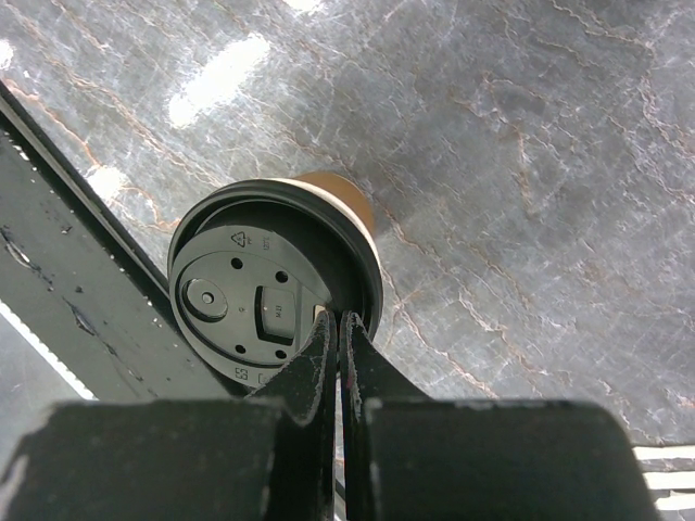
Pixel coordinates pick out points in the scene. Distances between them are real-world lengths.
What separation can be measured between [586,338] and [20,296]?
1.412 feet

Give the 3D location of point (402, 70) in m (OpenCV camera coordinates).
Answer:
(0.032, -0.107, 0.237)

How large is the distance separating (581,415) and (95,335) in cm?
38.6

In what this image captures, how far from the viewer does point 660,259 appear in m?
0.25

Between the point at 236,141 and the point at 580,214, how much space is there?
215 mm

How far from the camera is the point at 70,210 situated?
0.31m

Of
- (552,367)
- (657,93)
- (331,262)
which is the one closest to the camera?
(331,262)

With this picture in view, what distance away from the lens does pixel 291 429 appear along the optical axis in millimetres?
42

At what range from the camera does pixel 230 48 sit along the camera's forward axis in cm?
24.7

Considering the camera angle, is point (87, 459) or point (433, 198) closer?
point (87, 459)

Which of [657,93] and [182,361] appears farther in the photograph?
[182,361]

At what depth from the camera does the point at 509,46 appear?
22.4 cm

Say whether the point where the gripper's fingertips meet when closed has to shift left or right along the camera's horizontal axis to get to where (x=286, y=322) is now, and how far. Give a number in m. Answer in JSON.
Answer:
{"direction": "left", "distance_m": 0.020}

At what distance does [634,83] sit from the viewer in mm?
221

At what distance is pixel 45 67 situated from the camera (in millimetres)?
270

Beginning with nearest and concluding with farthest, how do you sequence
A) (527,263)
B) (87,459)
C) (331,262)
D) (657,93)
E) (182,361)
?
(87,459), (331,262), (657,93), (527,263), (182,361)

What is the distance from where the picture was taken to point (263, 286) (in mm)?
154

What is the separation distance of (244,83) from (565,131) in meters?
0.19

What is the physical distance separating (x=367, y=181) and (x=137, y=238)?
0.17m

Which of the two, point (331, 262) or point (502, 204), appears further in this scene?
point (502, 204)

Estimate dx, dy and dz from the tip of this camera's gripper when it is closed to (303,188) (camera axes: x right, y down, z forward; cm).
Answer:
(-1.3, -4.7, 0.1)

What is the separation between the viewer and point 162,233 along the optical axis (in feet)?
0.99

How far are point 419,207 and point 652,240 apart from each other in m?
0.14

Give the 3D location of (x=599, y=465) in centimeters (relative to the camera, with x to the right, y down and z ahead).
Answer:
(1.9, 1.5, 3.1)

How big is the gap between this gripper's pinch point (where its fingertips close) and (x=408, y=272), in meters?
0.14

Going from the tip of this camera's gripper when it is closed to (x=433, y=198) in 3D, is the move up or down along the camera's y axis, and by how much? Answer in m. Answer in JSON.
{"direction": "up", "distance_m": 0.060}

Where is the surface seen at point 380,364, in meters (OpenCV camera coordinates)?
(0.008, 0.023, 0.096)
